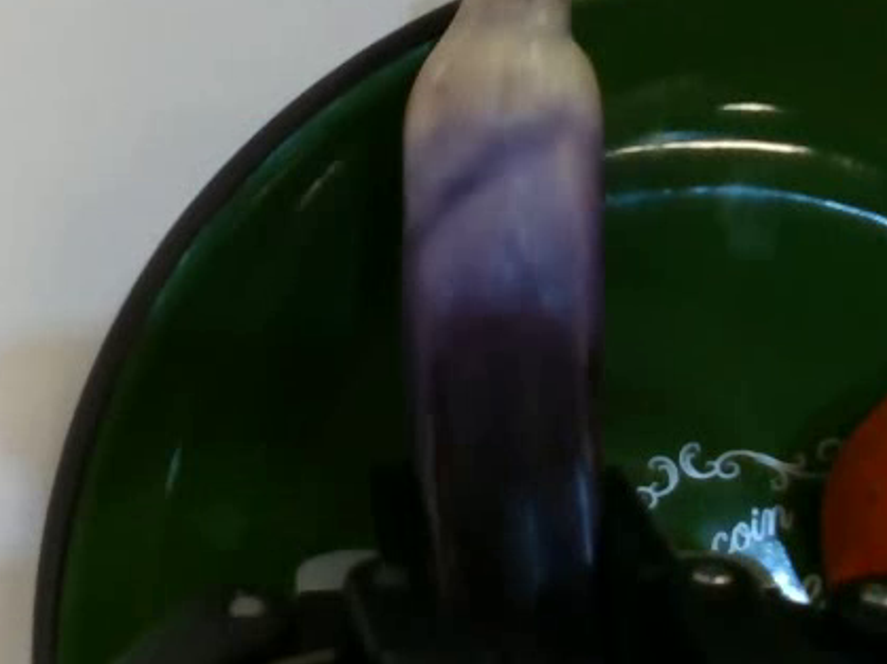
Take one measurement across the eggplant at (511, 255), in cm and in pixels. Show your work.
Real size ≈ 2.4 cm
Edges: (404, 254), (600, 256)
Size in the image = √((600 − 404)² + (256 − 254)²) = 196 px
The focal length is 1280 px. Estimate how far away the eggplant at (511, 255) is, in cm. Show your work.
Depth = focal length × real size ÷ size in the image = 1280 × 2.4 ÷ 196 = 15.7 cm
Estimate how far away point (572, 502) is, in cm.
15.8
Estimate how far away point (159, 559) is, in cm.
22.1
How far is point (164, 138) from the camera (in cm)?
24.8
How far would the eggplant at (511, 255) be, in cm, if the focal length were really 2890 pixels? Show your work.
Depth = focal length × real size ÷ size in the image = 2890 × 2.4 ÷ 196 = 35.4 cm
